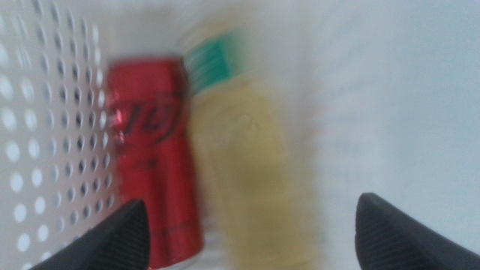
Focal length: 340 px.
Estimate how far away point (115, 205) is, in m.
0.269
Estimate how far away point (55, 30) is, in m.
0.219
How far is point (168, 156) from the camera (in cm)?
22.7
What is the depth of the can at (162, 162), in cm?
23.1
